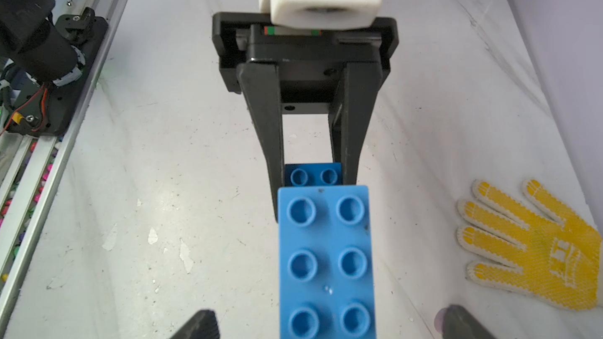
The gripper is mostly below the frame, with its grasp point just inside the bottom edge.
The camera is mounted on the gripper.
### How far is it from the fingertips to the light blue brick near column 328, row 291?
1.3 cm

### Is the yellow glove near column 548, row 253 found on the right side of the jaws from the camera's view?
yes

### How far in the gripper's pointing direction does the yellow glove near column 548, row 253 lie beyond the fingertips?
21.2 cm

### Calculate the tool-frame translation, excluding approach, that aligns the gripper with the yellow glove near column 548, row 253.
right 27.8 cm; down 16.8 cm

